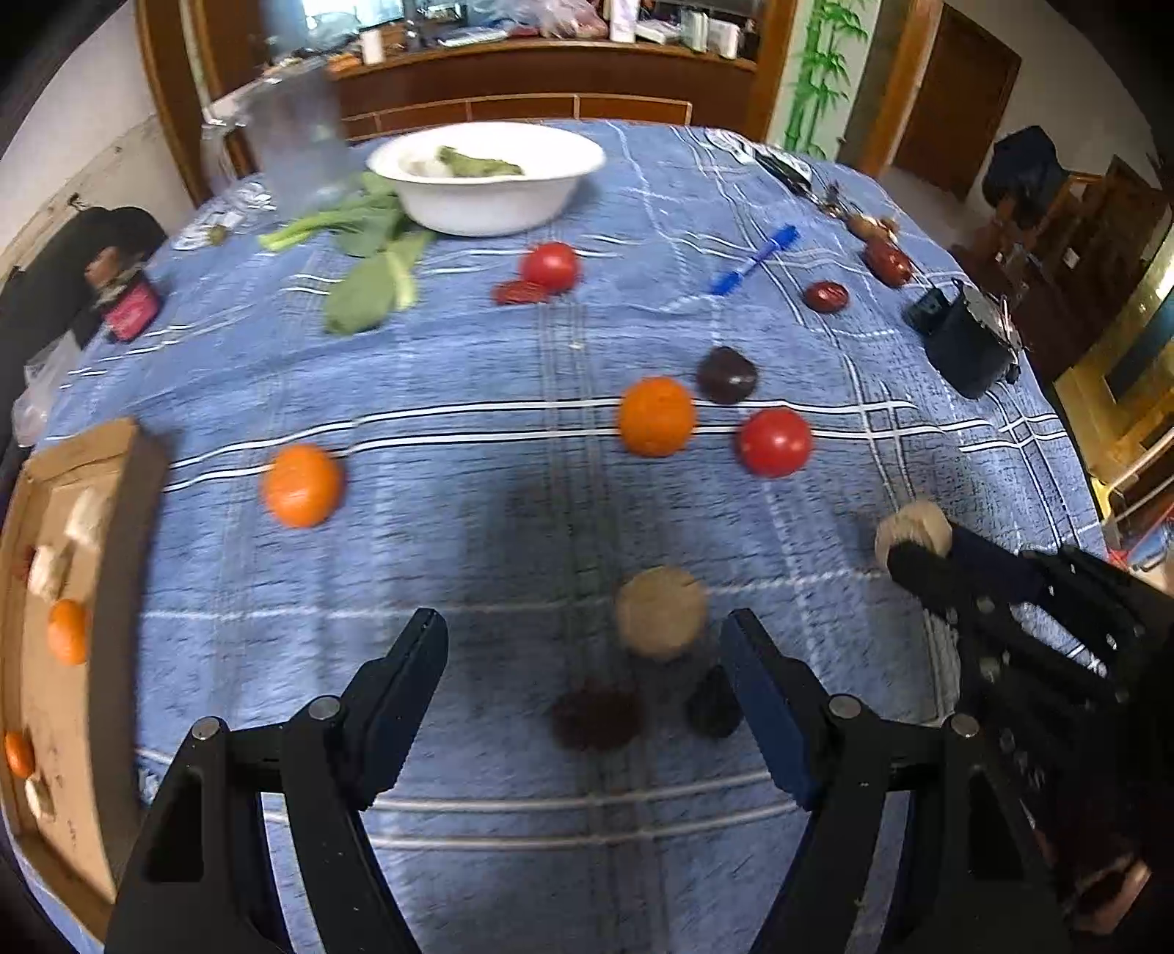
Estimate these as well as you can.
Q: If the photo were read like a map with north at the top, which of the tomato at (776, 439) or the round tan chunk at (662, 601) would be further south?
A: the round tan chunk
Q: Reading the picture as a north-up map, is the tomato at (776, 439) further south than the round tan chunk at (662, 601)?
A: no
